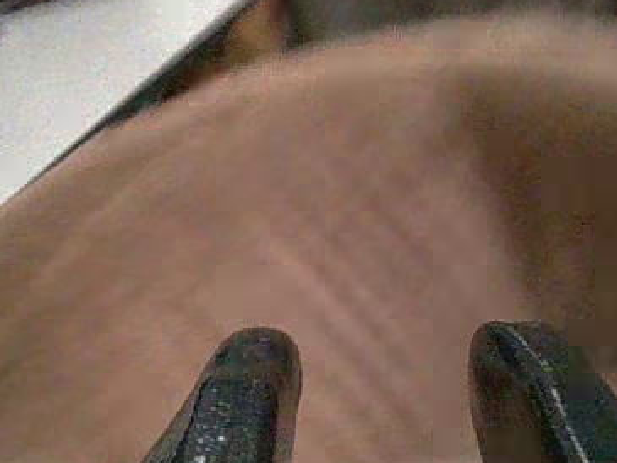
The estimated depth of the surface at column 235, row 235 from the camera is 46 cm.
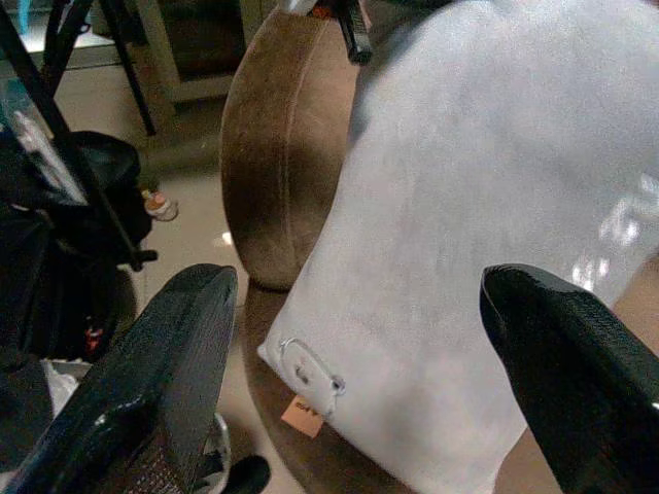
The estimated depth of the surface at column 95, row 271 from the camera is 88 cm.
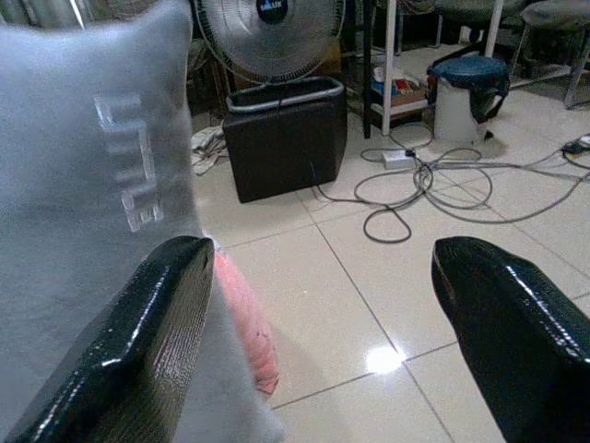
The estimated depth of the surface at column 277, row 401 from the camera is 75 cm.
